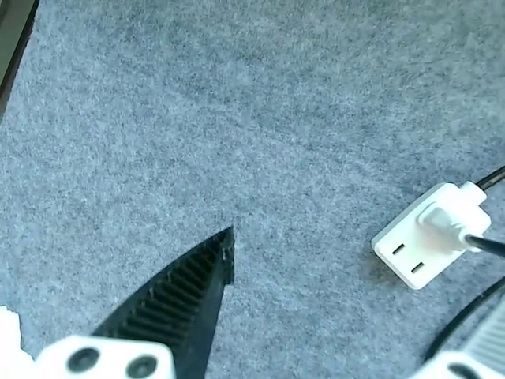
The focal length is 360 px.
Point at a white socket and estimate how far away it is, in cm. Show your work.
Pixel: (426, 238)
Opposite edges: (392, 268), (480, 189)
Apparent size = sqrt((480 - 392)^2 + (268 - 189)^2) = 118 px
Actual size ≈ 5.6 cm
Depth = focal length * actual size / apparent size = 360 * 5.6 / 118 = 17.1 cm
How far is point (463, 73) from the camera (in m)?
0.181
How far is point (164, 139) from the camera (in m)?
0.225
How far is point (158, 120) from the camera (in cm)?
22.6
